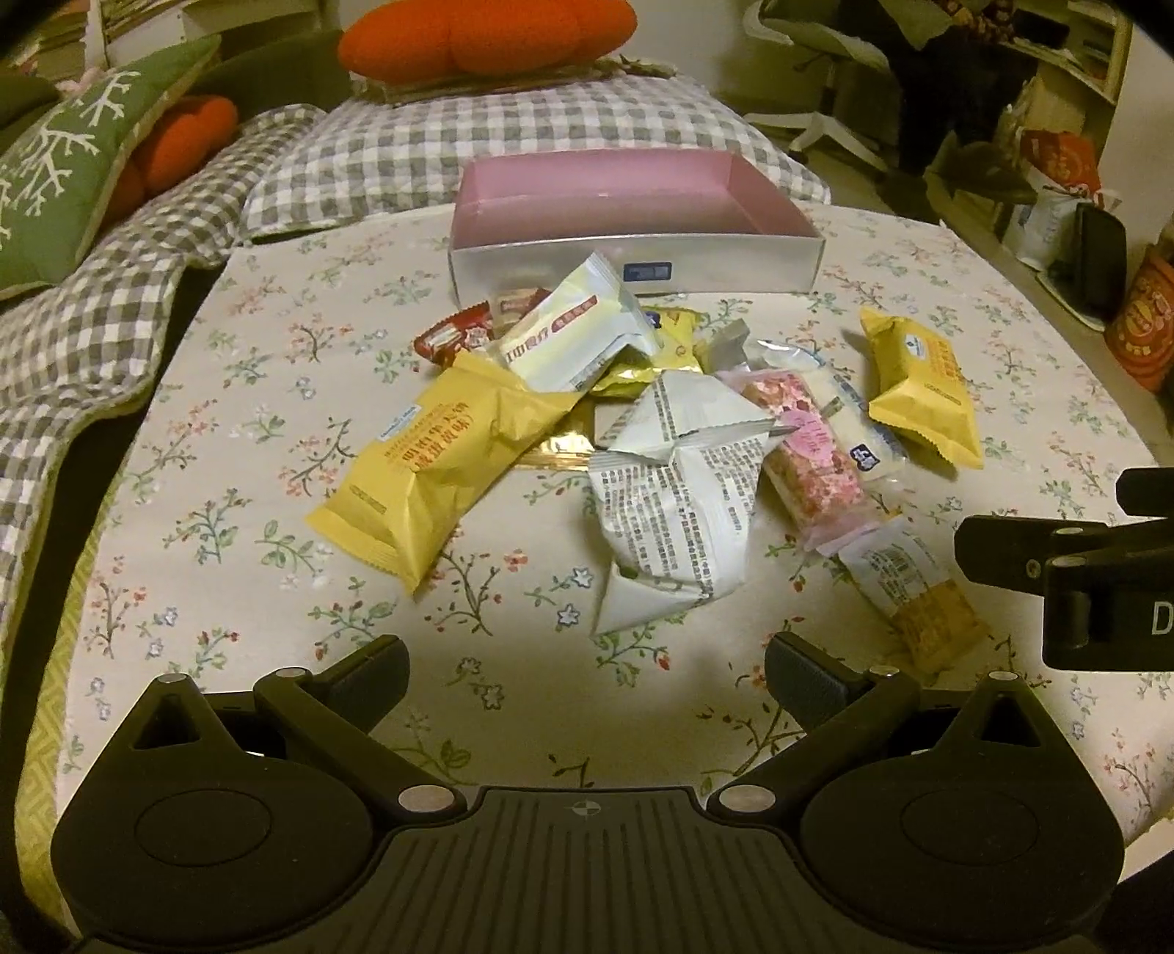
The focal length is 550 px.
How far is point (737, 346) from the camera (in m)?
0.281
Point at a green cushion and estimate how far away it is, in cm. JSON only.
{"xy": [320, 81], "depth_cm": 56.8}
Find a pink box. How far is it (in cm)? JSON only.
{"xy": [679, 220], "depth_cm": 41.8}
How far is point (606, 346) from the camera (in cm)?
25.1
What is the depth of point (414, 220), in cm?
42.6
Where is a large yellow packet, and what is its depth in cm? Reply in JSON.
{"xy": [413, 481], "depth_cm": 20.3}
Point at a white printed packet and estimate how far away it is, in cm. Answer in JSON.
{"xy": [674, 485], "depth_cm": 18.6}
